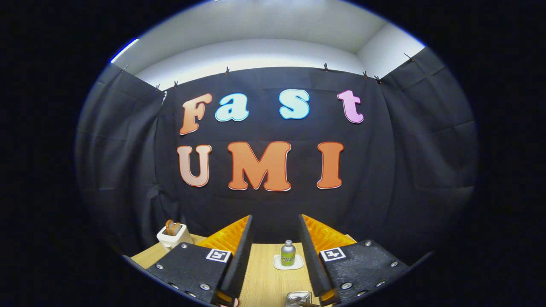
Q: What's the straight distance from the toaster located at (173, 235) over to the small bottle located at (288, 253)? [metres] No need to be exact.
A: 0.50 metres
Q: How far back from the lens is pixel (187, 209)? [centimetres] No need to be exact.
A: 77 centimetres
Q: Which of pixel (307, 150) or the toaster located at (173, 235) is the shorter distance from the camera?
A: The toaster located at (173, 235)
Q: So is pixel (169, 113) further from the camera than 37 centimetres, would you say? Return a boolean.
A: True
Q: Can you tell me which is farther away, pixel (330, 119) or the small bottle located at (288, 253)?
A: Pixel (330, 119)
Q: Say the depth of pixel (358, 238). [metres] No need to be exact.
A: 0.68 metres
